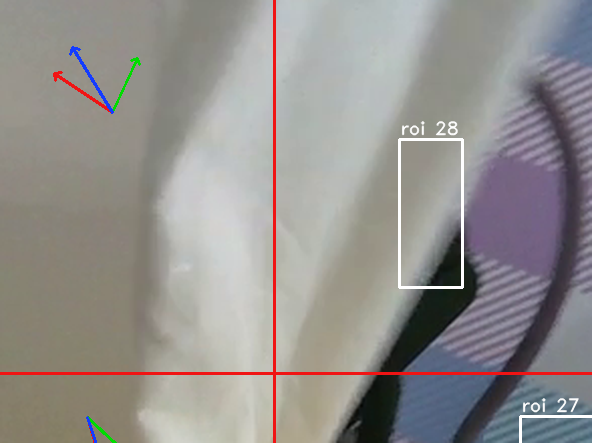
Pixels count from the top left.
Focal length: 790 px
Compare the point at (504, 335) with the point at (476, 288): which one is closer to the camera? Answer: point at (476, 288)
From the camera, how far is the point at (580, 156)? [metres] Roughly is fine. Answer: 0.70
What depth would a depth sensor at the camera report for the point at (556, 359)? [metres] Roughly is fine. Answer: 0.69
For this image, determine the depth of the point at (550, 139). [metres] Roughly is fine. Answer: 0.69
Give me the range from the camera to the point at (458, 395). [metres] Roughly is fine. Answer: 0.68
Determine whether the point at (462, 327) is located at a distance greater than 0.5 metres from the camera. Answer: yes
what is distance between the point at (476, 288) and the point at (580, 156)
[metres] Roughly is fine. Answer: 0.45
